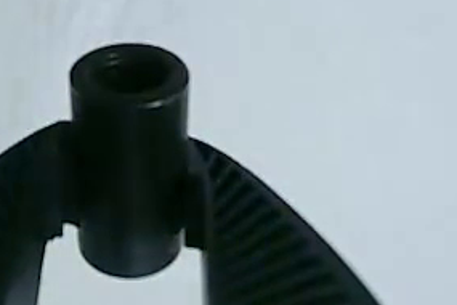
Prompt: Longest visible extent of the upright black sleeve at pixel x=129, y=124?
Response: about 4.2 cm

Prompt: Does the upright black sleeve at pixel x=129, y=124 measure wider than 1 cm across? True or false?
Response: true

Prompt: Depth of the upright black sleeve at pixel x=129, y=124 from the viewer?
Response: about 11.3 cm

